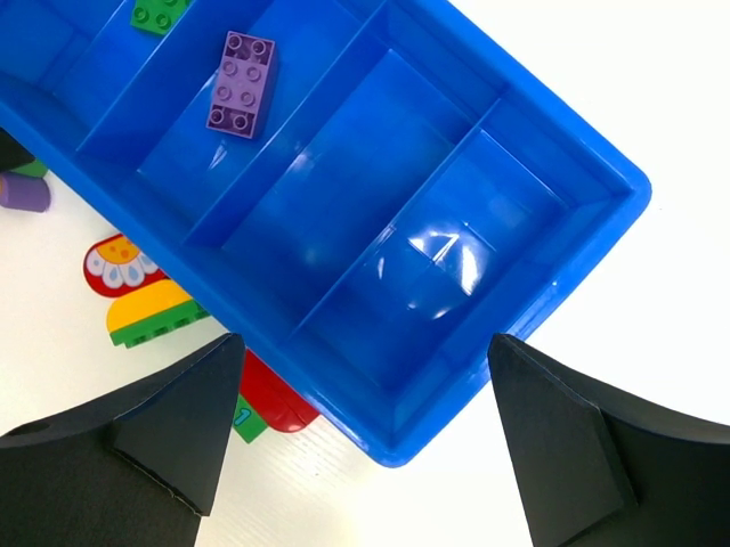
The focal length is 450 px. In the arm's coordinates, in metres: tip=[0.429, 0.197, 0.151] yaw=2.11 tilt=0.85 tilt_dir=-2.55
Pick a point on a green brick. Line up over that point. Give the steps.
Green brick: pixel (249, 424)
Spot straight below the gripper: (382, 307)
Error right in the picture: about -0.087 m
Error up in the picture: about -0.075 m
Picture right, in the arm's axes = (cos(yaw), sin(yaw)) = (cos(2.11), sin(2.11)) = (-0.513, 0.858)
Picture up, in the arm's axes = (-sin(yaw), cos(yaw)) = (-0.858, -0.513)
Move = error right * picture right + error up * picture up = -0.087 * (-0.513, 0.858) + (-0.075) * (-0.858, -0.513) = (0.109, -0.036) m
Target = tip + move = (0.429, 0.197) + (0.109, -0.036) = (0.538, 0.161) m
Length of the move = sqrt(0.109^2 + (-0.036)^2) = 0.115 m
Lined up to begin with (within 0.02 m)? 0.115 >= 0.02, so no
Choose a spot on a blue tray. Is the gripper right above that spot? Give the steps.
Blue tray: pixel (361, 284)
Spot straight below the gripper: (382, 307)
Error right in the picture: about -0.015 m
Error up in the picture: about 0.016 m
Picture right, in the arm's axes = (cos(yaw), sin(yaw)) = (cos(2.11), sin(2.11)) = (-0.513, 0.858)
Picture up, in the arm's axes = (-sin(yaw), cos(yaw)) = (-0.858, -0.513)
Move = error right * picture right + error up * picture up = -0.015 * (-0.513, 0.858) + 0.016 * (-0.858, -0.513) = (-0.006, -0.021) m
Target = tip + move = (0.429, 0.197) + (-0.006, -0.021) = (0.423, 0.176) m
Length of the move = sqrt((-0.006)^2 + (-0.021)^2) = 0.022 m
Lined up (within 0.02 m)? 0.022 >= 0.02, so no
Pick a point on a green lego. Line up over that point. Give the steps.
Green lego: pixel (148, 17)
Spot straight below the gripper: (382, 307)
Error right in the picture: about -0.155 m
Error up in the picture: about 0.197 m
Picture right, in the arm's axes = (cos(yaw), sin(yaw)) = (cos(2.11), sin(2.11)) = (-0.513, 0.858)
Picture up, in the arm's axes = (-sin(yaw), cos(yaw)) = (-0.858, -0.513)
Move = error right * picture right + error up * picture up = -0.155 * (-0.513, 0.858) + 0.197 * (-0.858, -0.513) = (-0.090, -0.234) m
Target = tip + move = (0.429, 0.197) + (-0.090, -0.234) = (0.339, -0.037) m
Length of the move = sqrt((-0.090)^2 + (-0.234)^2) = 0.251 m
Lined up to begin with (within 0.02 m)? 0.251 >= 0.02, so no
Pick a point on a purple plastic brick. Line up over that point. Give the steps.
Purple plastic brick: pixel (244, 80)
Spot straight below the gripper: (382, 307)
Error right in the picture: about -0.085 m
Error up in the picture: about 0.148 m
Picture right, in the arm's axes = (cos(yaw), sin(yaw)) = (cos(2.11), sin(2.11)) = (-0.513, 0.858)
Picture up, in the arm's axes = (-sin(yaw), cos(yaw)) = (-0.858, -0.513)
Move = error right * picture right + error up * picture up = -0.085 * (-0.513, 0.858) + 0.148 * (-0.858, -0.513) = (-0.083, -0.149) m
Target = tip + move = (0.429, 0.197) + (-0.083, -0.149) = (0.346, 0.048) m
Length of the move = sqrt((-0.083)^2 + (-0.149)^2) = 0.171 m
Lined up to begin with (within 0.02 m)? 0.171 >= 0.02, so no
